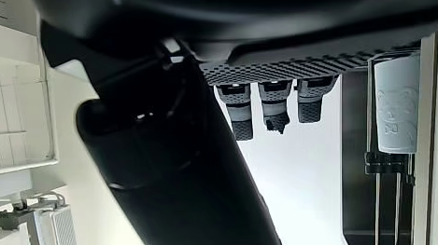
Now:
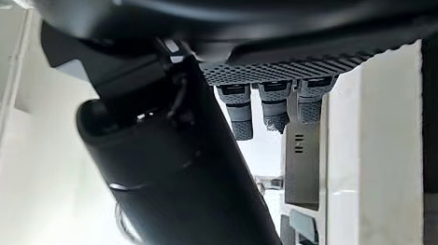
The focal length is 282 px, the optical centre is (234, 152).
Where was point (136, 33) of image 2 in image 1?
on the gripper
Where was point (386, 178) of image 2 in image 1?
out of view
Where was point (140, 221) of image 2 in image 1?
on the gripper
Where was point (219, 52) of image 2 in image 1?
on the gripper
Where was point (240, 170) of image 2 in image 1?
on the gripper
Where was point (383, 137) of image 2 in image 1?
out of view
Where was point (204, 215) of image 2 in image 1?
on the gripper
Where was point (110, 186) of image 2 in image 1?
on the gripper
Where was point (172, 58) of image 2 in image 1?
on the gripper
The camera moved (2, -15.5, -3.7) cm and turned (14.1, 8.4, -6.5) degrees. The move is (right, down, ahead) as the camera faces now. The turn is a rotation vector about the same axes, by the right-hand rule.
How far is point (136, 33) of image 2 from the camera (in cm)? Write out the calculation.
In image 1: it moves with the camera, so can't triangulate
Depth by eye ≈ 5.4 cm
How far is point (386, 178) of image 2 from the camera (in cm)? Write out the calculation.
In image 1: out of view, so can't triangulate
Depth by eye ≈ 26.8 cm
